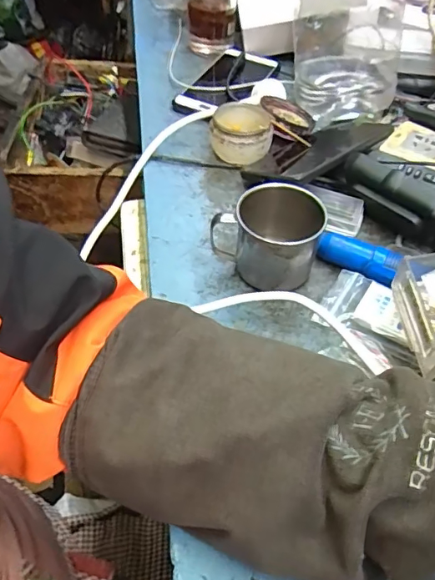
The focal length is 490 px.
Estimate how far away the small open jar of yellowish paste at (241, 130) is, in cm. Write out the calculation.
Opposite edges: (241, 102), (241, 167)
Actual size ~ 6.7 cm
Size in the image = 167 - 102 = 65 px
Depth = focal length * actual size / size in the image = 490 * 6.7 / 65 = 50.5 cm
